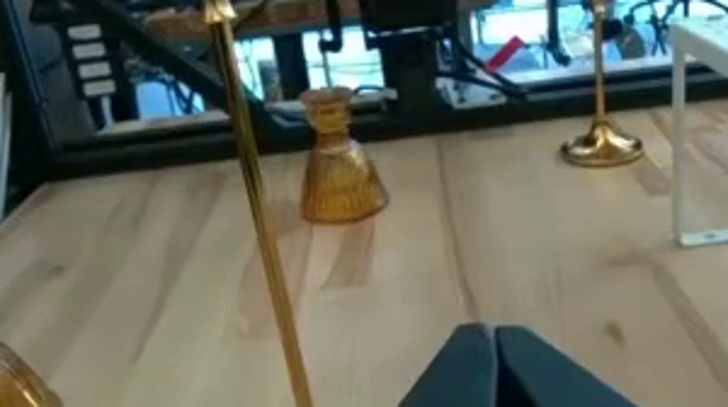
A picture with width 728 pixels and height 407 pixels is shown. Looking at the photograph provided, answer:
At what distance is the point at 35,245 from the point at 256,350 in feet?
0.91

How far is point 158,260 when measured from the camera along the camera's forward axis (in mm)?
571

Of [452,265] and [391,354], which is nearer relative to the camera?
[391,354]

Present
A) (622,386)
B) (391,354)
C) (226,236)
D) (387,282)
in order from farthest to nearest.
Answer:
(226,236) → (387,282) → (391,354) → (622,386)

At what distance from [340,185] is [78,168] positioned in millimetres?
314

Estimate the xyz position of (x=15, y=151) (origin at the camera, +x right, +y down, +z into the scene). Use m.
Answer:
(-0.316, -0.047, 0.752)

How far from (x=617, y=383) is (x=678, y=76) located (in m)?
0.18

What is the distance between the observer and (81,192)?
29.21 inches

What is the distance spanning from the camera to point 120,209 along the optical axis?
0.68 m

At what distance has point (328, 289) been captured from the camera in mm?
494

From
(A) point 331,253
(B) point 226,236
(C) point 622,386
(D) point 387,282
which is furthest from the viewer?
(B) point 226,236

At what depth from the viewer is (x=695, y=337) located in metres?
0.38

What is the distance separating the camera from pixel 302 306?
0.48 m

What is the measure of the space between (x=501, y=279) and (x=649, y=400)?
0.14 meters

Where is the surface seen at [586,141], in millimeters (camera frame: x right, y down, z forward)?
(182, -50, 636)

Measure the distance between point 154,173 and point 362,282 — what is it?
0.33m

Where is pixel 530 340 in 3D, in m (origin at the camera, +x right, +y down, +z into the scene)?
(0.021, 0.017, 0.097)

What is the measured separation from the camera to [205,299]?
0.51 metres

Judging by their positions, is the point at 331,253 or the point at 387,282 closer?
the point at 387,282

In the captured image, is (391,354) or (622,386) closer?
(622,386)

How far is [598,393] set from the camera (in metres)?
0.08

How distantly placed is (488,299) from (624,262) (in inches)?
3.45

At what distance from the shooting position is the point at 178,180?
0.73 metres
